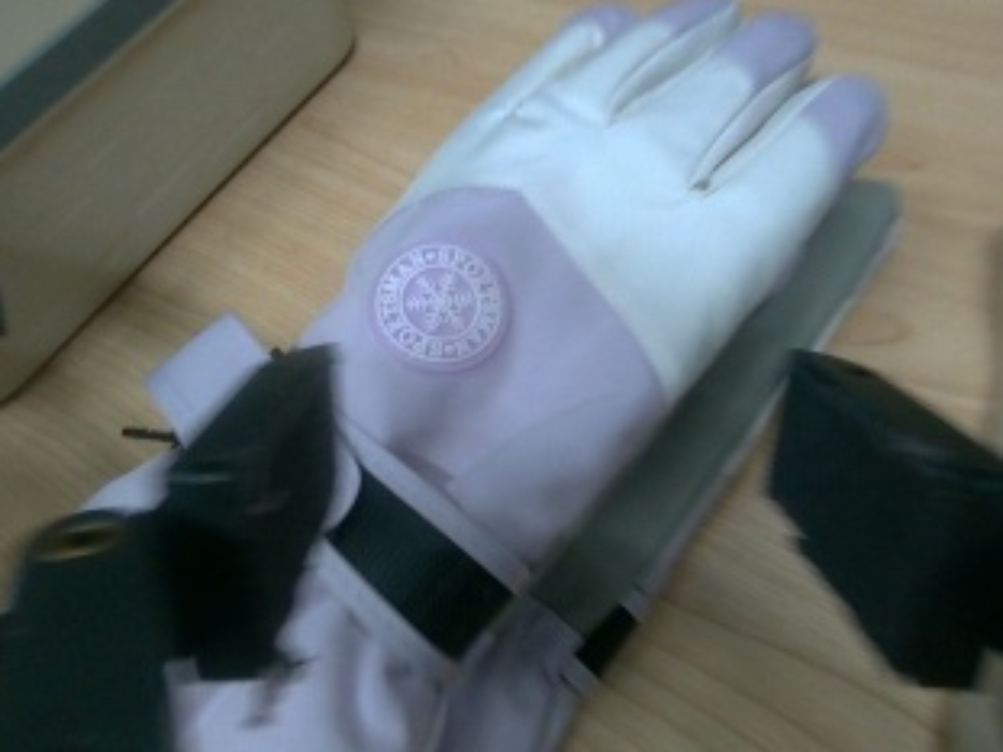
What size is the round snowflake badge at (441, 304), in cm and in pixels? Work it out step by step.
Physical span ≈ 2.8 cm
Edges: (375, 304), (504, 304)
Span in pixels = 504 - 375 = 129 px
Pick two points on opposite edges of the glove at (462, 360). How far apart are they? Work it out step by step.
Physical span ≈ 7.4 cm
Edges: (349, 275), (615, 474)
Span in pixels = √((615 - 349)² + (474 - 275)²) = 332 px
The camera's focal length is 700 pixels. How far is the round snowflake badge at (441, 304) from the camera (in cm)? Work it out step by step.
Depth = focal length · physical span / span in pixels = 700 · 2.8 / 129 = 15.2 cm
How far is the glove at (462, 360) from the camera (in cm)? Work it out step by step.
Depth = focal length · physical span / span in pixels = 700 · 7.4 / 332 = 15.6 cm
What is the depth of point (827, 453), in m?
0.083
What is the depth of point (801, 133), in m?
0.162
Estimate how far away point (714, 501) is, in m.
0.188
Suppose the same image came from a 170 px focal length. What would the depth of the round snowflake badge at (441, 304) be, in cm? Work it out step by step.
Depth = focal length · physical span / span in pixels = 170 · 2.8 / 129 = 3.7 cm
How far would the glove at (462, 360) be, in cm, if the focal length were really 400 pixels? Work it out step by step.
Depth = focal length · physical span / span in pixels = 400 · 7.4 / 332 = 8.9 cm
